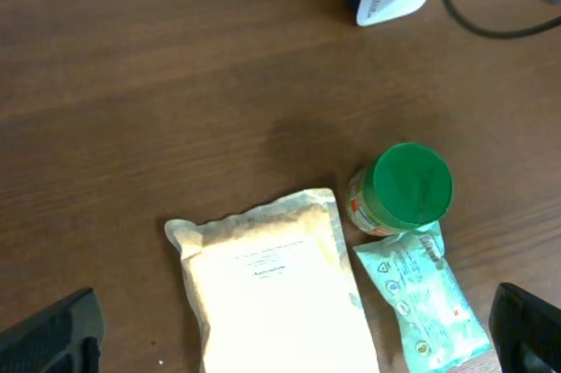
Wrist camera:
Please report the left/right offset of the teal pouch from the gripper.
121 millimetres to the right.
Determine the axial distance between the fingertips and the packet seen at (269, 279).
181 millimetres.
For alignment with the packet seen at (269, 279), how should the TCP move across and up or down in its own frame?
24 millimetres to the left, then 152 millimetres down.
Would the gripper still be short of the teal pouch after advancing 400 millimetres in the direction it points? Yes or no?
No.
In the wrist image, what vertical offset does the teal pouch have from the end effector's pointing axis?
194 millimetres down.
